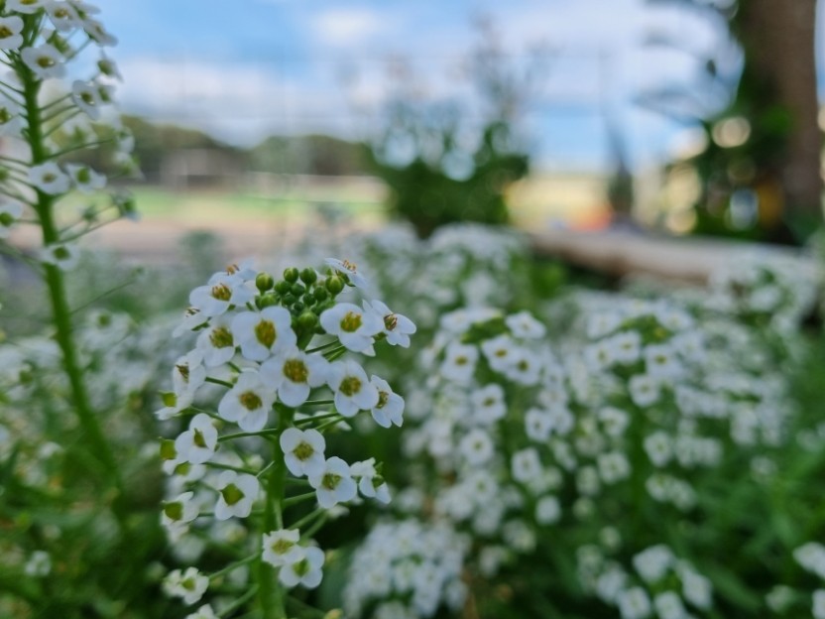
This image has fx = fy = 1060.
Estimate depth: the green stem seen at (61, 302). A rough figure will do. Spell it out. twelve centimetres
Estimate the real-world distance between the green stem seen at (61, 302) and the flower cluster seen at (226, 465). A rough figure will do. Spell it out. four centimetres
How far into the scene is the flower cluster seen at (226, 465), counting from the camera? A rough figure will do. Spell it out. nine centimetres
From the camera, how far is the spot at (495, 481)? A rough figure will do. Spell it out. fourteen centimetres
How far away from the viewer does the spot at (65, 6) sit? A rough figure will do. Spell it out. ten centimetres
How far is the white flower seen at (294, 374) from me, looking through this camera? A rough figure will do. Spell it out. nine centimetres
